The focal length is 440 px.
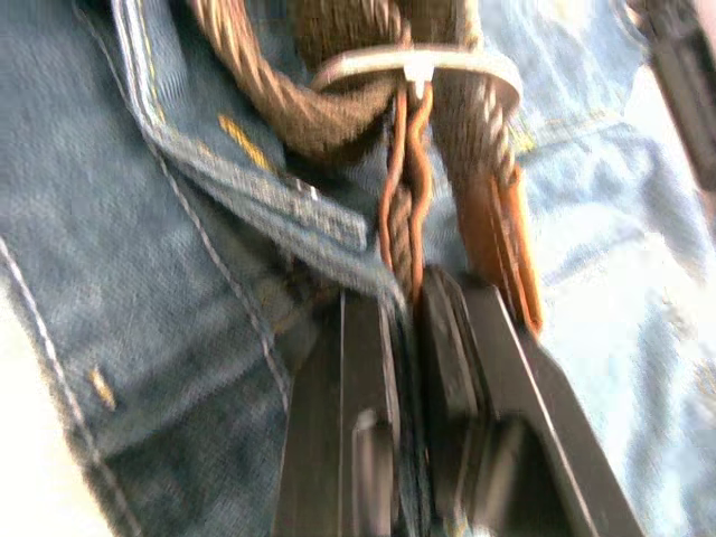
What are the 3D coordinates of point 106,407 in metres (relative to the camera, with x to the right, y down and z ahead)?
(-0.046, 0.026, 0.080)

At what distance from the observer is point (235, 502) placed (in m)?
0.09

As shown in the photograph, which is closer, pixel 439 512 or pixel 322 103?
pixel 439 512

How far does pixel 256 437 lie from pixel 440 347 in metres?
0.05

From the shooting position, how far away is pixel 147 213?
0.09 metres

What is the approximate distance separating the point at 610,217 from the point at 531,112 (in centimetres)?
6.8

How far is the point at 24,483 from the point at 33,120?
0.07 metres

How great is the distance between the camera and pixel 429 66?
90 mm

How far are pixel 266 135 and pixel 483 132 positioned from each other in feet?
0.16

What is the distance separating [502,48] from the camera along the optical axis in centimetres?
20.6

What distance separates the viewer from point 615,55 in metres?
0.29

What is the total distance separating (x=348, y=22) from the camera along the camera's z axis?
101 millimetres

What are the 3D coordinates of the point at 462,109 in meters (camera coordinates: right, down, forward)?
(0.023, -0.033, 0.094)

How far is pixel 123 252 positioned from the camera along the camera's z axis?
3.44 inches

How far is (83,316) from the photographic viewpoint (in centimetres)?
8.2
